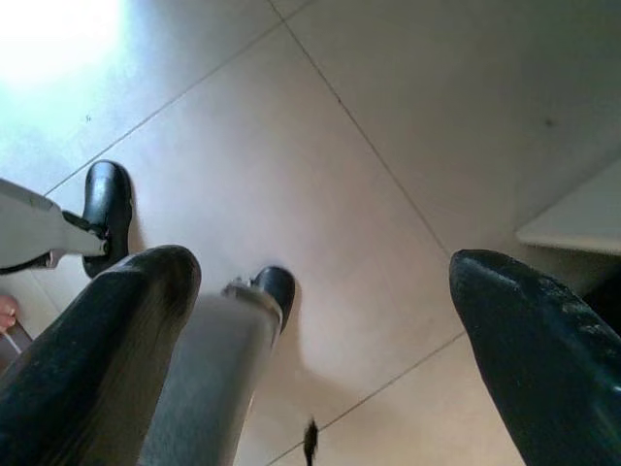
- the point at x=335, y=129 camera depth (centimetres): 60.0
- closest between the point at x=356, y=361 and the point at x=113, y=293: point at x=113, y=293
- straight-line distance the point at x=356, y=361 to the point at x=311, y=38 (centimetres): 50.4
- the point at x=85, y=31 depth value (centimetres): 60.4
